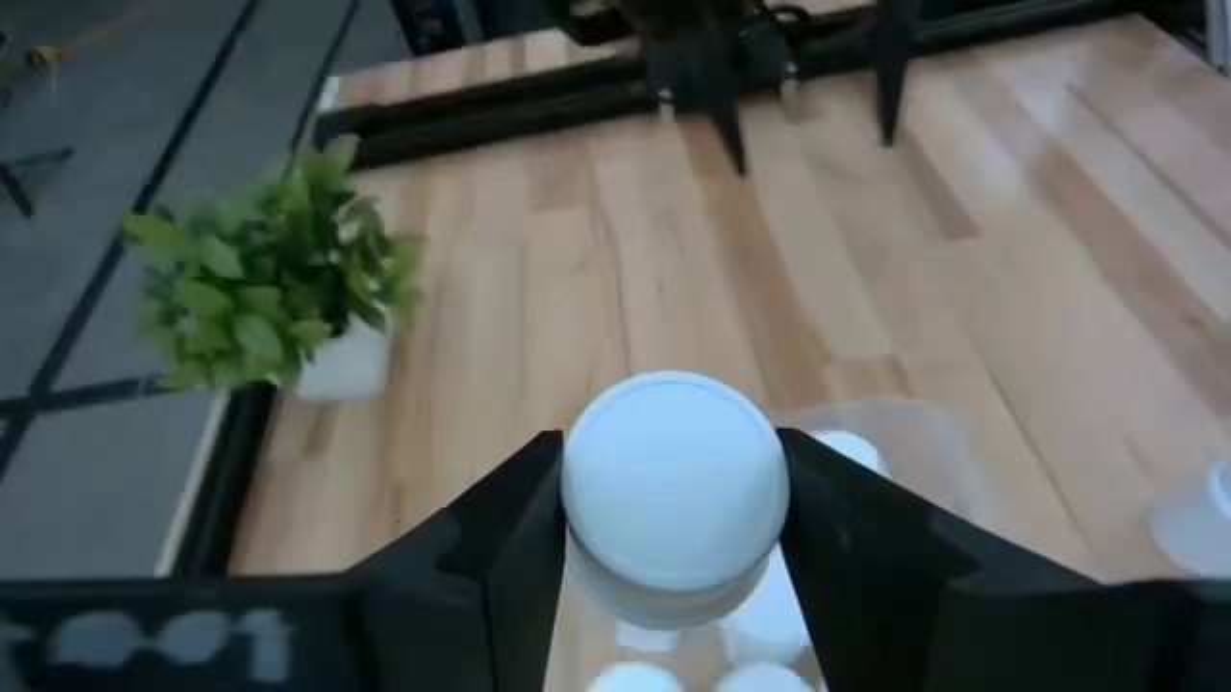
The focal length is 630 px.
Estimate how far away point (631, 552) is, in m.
0.09
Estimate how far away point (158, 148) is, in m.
2.41
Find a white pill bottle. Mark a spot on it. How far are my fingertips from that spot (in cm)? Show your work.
Where the fingertips would meet: pixel (678, 461), depth ≈ 11.0 cm
White pill bottle: pixel (672, 479), depth ≈ 9.2 cm
Ahead = object depth - fingertip depth = 9.2 - 11.0 = -1.8 cm
Right of the fingertips ≈ -0.2 cm
Down from the fingertips ≈ 0.0 cm
Distance = √(ahead² + right² + down²) = √((-1.8)² + (-0.2)² + 0.0²) = 1.8 cm
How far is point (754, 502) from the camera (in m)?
0.09
